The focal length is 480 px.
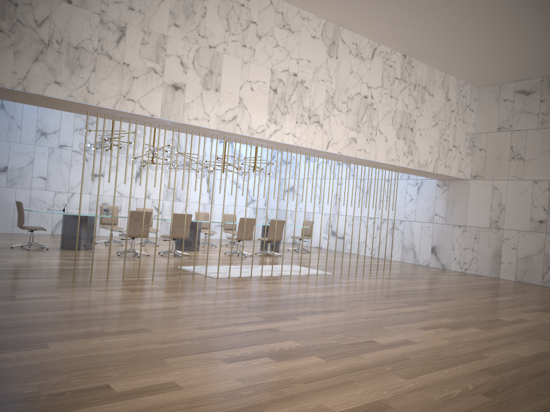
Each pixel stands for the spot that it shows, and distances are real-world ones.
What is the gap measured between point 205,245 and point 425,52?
26.2 feet

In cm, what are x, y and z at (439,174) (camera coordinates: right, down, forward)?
(413, -80, 1198)

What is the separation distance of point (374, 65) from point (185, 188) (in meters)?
8.47

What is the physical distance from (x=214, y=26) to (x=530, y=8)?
17.4 ft

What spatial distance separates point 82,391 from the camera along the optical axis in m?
3.10

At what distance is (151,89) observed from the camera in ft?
23.1

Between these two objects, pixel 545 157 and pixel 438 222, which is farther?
pixel 438 222

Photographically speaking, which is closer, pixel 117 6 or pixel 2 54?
pixel 2 54

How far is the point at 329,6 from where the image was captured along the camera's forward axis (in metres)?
8.55

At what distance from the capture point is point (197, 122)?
7.54 meters

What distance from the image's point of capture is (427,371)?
13.5 ft

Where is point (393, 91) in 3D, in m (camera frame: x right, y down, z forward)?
(2.63, -2.55, 10.58)

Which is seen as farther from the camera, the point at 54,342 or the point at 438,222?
the point at 438,222

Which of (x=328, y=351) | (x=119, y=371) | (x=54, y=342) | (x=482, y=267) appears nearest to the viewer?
(x=119, y=371)

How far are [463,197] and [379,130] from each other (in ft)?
13.4

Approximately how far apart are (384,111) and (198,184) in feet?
26.8

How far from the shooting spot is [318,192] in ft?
56.7

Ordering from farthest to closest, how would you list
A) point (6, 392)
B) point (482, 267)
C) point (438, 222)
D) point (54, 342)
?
point (438, 222) → point (482, 267) → point (54, 342) → point (6, 392)

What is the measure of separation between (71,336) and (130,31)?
4462 mm

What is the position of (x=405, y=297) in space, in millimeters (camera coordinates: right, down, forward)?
(2174, 1523, 7919)

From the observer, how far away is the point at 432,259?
13.5 metres

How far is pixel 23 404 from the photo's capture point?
285 cm

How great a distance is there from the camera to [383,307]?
272 inches
